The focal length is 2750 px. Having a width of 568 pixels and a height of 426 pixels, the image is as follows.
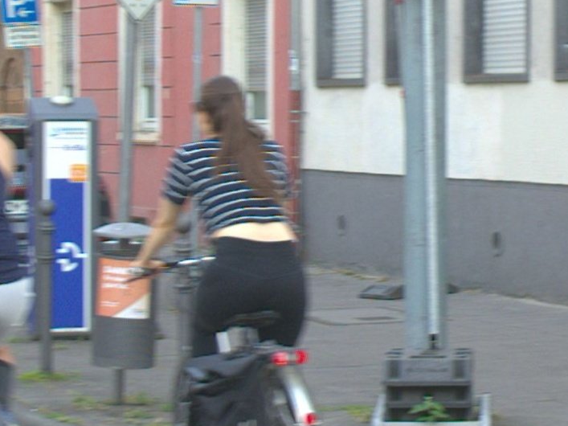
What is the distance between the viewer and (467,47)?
24.1 metres

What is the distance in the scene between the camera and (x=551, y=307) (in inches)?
836

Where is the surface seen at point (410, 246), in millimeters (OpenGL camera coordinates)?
(1159, -298, -25123)

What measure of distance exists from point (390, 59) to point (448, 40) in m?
1.62

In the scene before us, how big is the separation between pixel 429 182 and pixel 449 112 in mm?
946

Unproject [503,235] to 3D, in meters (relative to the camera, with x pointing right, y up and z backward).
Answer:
(1.83, -0.19, -22.97)

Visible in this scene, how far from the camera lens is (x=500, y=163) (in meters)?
22.8

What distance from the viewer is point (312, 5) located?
1081 inches

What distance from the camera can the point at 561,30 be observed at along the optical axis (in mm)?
21773

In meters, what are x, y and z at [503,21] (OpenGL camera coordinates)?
(1.84, 1.59, -23.06)

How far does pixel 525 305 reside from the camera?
70.1 feet

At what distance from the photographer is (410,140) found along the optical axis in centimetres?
2508

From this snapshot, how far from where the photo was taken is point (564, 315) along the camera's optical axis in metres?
20.4

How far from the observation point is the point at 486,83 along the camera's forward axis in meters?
23.3
